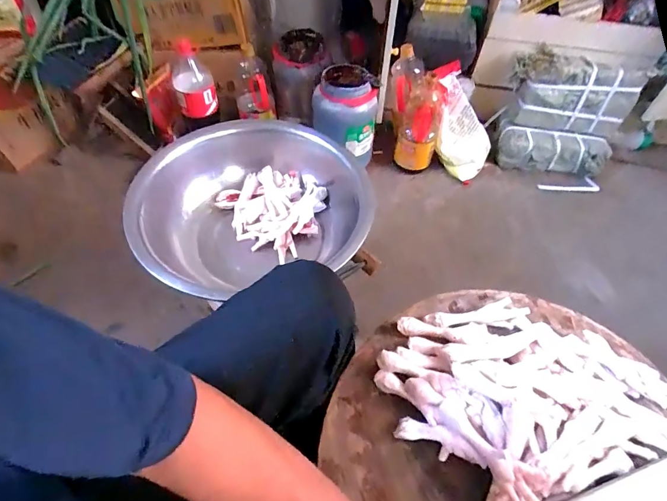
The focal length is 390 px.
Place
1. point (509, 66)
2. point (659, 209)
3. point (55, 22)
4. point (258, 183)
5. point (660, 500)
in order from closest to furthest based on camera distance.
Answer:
1. point (660, 500)
2. point (258, 183)
3. point (55, 22)
4. point (509, 66)
5. point (659, 209)

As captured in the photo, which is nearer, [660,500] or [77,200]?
[660,500]

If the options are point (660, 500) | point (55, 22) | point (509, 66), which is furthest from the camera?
point (509, 66)

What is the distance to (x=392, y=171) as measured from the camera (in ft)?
3.810

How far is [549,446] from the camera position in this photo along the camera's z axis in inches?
16.27

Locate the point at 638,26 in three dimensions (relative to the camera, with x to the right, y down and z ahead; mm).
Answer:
(815, -599, 1031)

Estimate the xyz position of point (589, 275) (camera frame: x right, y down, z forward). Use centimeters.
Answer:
(64.3, 6.3, 97.9)

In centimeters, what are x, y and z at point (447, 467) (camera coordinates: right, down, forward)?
(12.8, 24.4, 44.3)

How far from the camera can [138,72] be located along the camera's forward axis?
1.003 meters

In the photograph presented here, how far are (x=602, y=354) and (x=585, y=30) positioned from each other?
1004 mm

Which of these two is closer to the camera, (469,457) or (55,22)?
(469,457)

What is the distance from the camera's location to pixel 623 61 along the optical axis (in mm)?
1095

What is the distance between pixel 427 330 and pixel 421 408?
0.335 ft

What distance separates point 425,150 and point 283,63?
471mm

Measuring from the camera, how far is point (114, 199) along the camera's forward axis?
1.174 m

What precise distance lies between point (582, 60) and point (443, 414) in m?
1.100

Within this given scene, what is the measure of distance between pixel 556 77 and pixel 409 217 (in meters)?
0.539

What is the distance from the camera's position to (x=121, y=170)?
1.148 m

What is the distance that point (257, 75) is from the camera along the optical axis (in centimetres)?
107.0

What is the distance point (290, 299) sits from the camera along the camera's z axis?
0.415m

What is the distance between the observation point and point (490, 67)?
3.693 feet

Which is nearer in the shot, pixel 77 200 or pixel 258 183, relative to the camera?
pixel 258 183

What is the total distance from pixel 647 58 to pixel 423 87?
0.650 m
